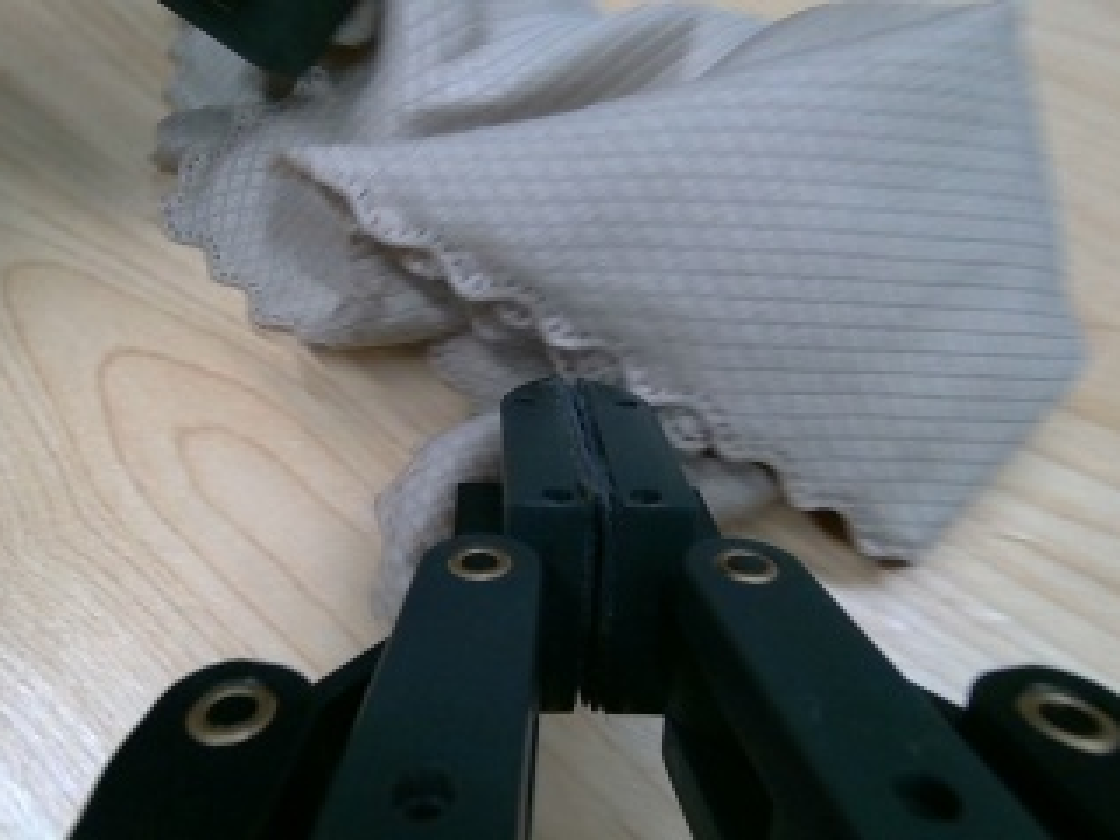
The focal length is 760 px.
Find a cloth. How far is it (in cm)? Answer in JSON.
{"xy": [747, 194], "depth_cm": 8.7}
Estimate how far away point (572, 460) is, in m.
0.079
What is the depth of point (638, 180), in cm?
8.7
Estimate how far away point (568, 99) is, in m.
0.095
